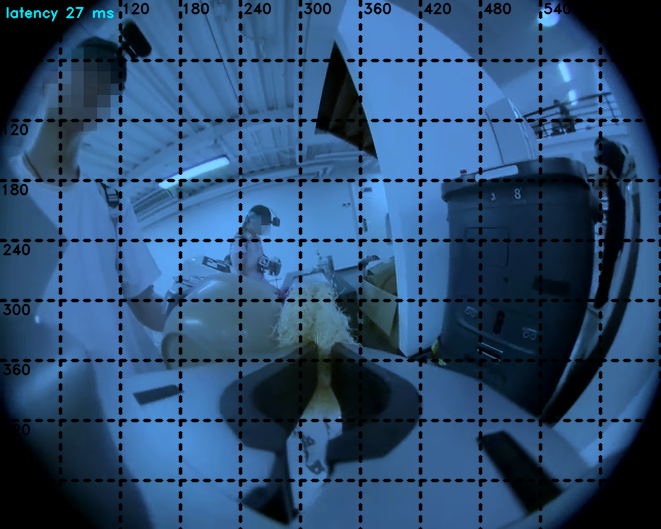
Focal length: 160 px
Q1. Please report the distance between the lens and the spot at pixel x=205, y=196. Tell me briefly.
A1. Maybe 2.60 metres.

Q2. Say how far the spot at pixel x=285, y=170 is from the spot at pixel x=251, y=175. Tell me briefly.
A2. Somewhere around 0.71 metres.

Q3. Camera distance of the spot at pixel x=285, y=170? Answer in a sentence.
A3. I'd estimate 2.66 metres.

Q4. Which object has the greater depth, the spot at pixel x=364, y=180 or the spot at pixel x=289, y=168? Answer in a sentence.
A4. The spot at pixel x=364, y=180 is the more distant one.

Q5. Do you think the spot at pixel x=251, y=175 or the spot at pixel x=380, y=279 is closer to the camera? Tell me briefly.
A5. Should be the spot at pixel x=380, y=279.

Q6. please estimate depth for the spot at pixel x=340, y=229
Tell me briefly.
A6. Close to 3.35 metres.

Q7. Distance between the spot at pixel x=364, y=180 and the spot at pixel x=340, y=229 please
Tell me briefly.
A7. 1.30 metres or so.

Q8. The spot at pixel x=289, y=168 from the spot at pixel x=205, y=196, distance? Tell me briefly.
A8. approx 1.87 metres

